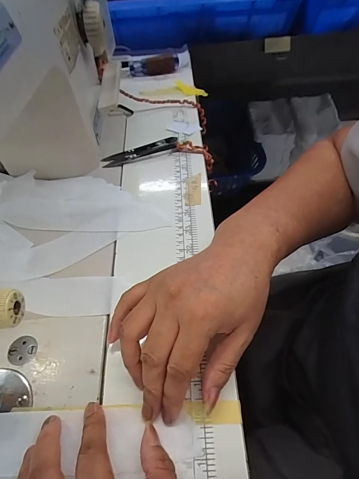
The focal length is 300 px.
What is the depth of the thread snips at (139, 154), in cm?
39.6
